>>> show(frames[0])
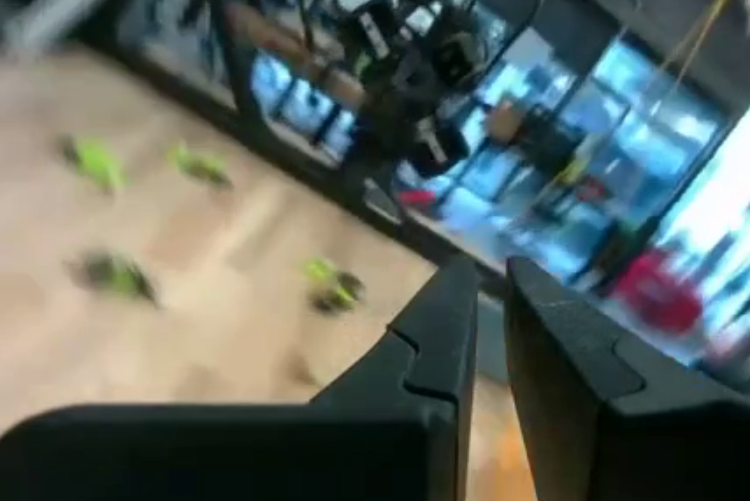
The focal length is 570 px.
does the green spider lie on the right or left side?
Left
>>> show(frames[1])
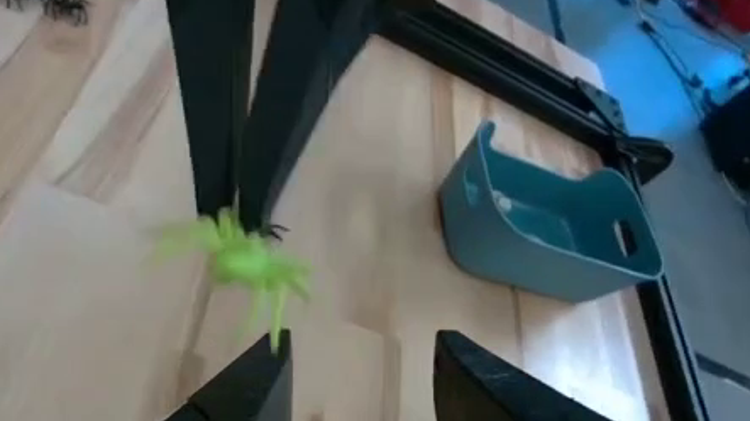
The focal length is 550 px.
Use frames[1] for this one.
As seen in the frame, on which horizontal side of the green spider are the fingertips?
Right
